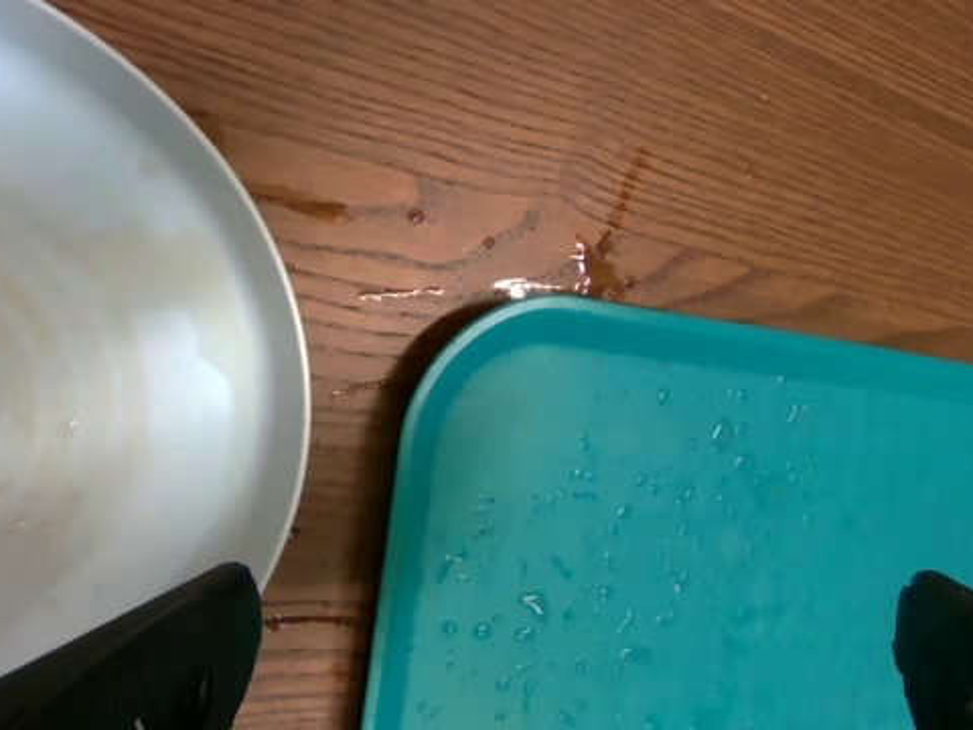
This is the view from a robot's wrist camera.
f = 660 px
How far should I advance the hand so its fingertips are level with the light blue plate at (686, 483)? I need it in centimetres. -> About 13.0 cm.
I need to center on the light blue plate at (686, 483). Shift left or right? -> Right.
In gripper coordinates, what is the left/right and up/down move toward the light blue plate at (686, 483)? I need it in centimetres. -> Right by 4.0 cm / down by 7.5 cm.
